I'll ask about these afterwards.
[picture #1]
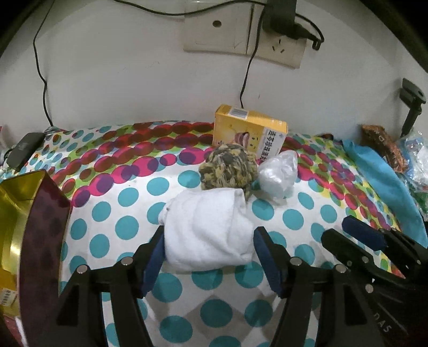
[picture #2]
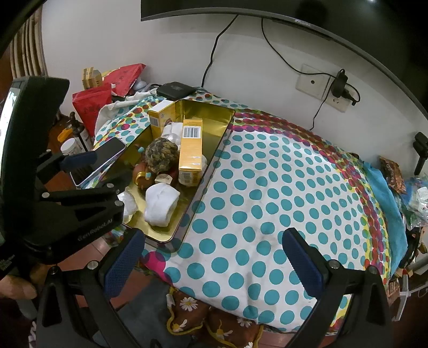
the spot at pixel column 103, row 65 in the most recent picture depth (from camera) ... 607 mm
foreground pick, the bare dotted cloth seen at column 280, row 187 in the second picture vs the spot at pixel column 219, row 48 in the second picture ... The bare dotted cloth seen at column 280, row 187 in the second picture
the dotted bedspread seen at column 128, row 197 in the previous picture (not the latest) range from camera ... 157 mm
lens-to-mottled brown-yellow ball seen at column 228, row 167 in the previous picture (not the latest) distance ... 128 mm
